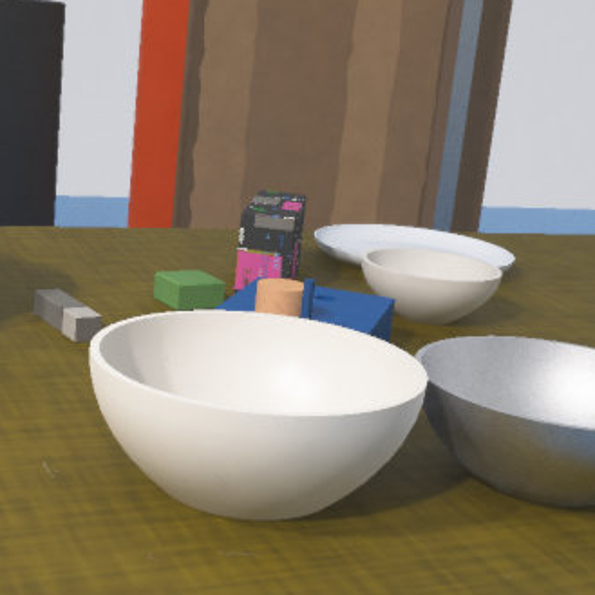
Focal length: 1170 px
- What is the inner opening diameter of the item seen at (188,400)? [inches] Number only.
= 5.1
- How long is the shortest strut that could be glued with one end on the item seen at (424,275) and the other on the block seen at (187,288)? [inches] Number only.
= 3.6
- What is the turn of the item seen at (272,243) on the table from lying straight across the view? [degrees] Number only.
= 85
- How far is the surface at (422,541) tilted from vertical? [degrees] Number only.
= 90
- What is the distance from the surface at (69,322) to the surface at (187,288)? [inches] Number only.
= 3.9
